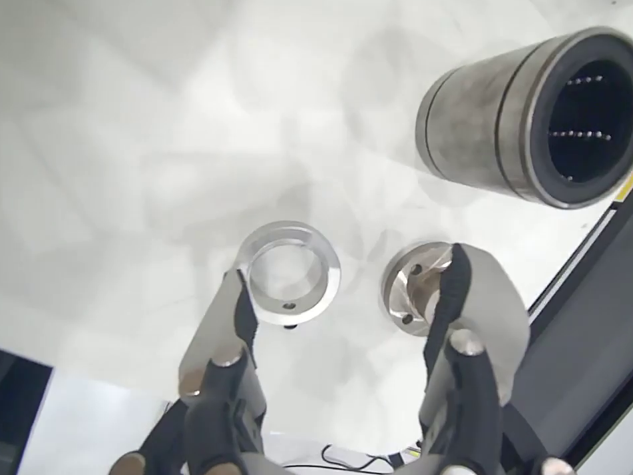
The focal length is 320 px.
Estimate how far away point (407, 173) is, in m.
0.156
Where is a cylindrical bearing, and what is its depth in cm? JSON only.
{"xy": [538, 118], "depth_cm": 8.6}
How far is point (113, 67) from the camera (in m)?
0.113
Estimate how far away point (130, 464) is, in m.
0.071
